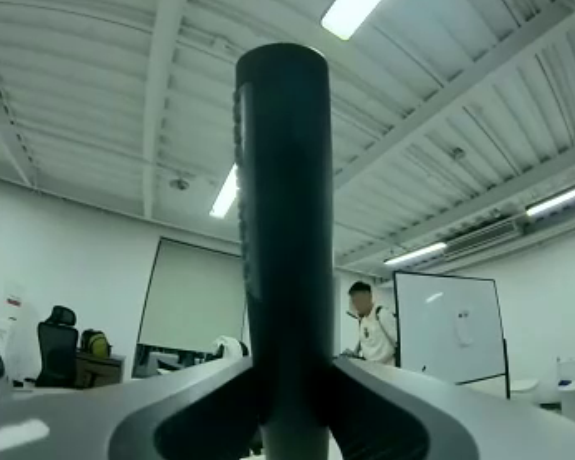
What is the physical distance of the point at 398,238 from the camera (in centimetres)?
373.8

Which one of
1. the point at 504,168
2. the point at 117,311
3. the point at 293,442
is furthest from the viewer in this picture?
the point at 117,311

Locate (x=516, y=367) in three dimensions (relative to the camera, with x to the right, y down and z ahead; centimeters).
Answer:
(335.9, 201.8, 260.0)

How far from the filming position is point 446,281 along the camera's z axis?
6.144ft

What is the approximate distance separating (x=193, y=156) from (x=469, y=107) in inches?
103.46

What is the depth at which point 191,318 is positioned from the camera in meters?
3.57

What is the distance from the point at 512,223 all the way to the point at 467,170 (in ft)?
4.88

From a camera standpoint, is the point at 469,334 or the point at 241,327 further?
the point at 241,327

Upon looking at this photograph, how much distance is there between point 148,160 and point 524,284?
520.5 cm

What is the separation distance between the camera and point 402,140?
1.89 meters

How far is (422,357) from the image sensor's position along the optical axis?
61.18 inches

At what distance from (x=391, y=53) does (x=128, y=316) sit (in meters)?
4.17

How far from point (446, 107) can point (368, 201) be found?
5.385 ft

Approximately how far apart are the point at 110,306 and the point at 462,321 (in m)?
4.17

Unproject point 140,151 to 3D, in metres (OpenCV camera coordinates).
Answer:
(-1.601, -0.856, 2.487)

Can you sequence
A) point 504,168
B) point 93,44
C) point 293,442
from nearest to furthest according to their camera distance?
point 293,442, point 93,44, point 504,168

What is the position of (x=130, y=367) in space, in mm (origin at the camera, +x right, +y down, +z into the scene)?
(-2201, 1896, 2918)

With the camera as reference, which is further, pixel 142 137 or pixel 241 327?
pixel 241 327

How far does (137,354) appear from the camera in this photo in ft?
9.98

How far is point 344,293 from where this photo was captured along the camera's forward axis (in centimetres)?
481.0

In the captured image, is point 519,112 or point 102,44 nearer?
point 102,44

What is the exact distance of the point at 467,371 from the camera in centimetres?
155.0

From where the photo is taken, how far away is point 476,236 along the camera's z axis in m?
3.33
